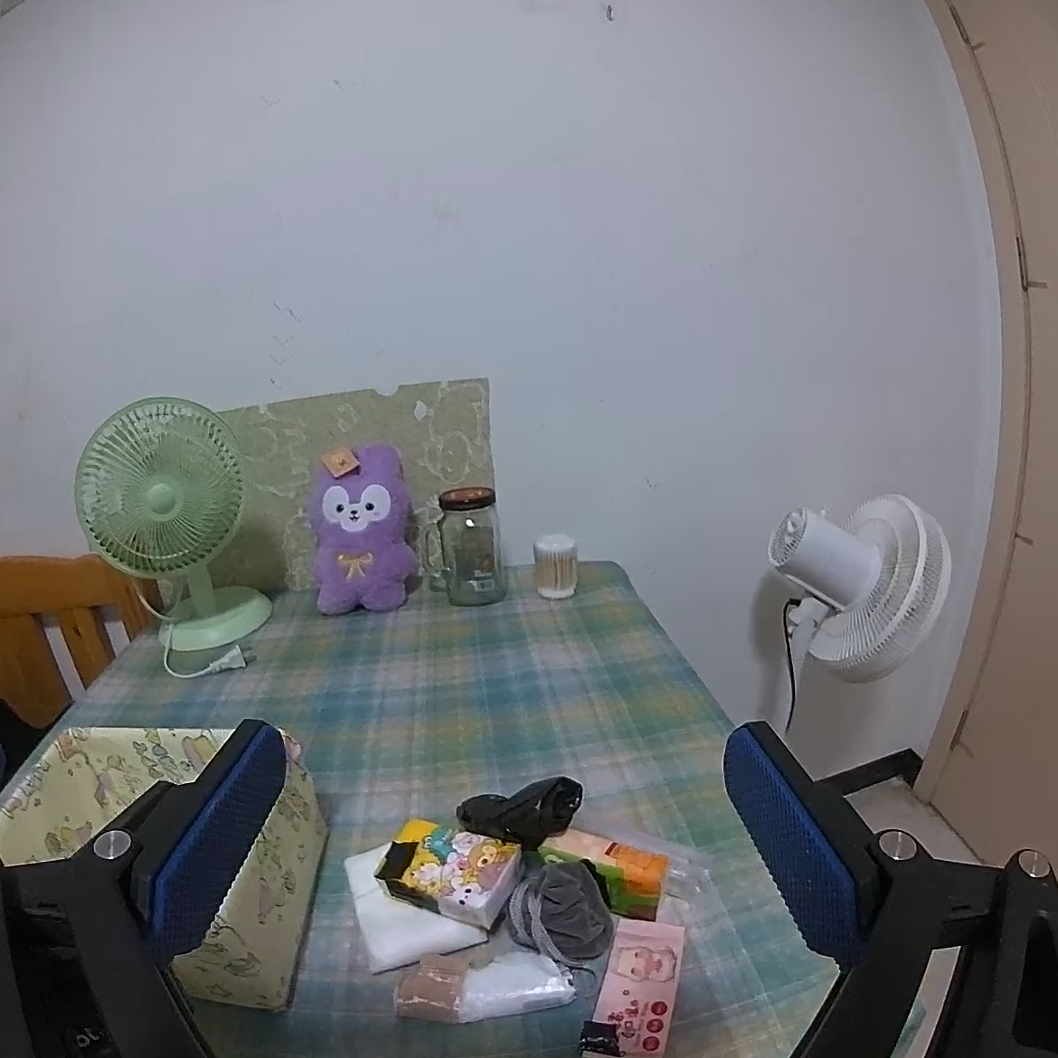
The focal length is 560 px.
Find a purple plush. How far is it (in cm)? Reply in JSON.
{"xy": [365, 562], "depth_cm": 69.4}
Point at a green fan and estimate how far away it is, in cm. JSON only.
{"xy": [159, 472], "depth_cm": 53.0}
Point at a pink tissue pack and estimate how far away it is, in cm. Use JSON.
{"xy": [627, 1026], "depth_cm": 20.5}
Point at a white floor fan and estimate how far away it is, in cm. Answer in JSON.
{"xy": [873, 578], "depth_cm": 66.4}
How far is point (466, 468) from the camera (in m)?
0.775
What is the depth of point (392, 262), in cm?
66.2
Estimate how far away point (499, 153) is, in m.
0.616
